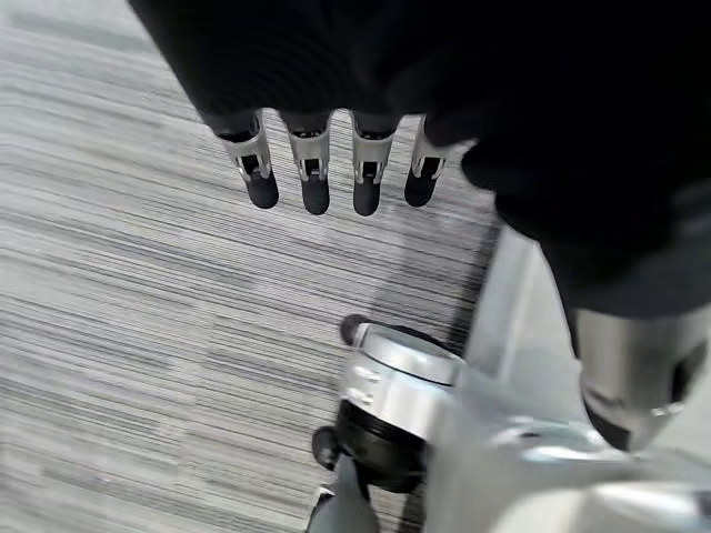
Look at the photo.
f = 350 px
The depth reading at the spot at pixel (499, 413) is 20.1 centimeters.
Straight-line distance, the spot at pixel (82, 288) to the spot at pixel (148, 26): 73.0 centimeters.
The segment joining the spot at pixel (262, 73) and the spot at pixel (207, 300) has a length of 61.3 centimeters.
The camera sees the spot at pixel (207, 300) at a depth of 62.0 centimeters.
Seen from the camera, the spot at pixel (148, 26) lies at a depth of 6.2 centimeters.
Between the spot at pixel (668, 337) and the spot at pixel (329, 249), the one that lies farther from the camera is the spot at pixel (329, 249).
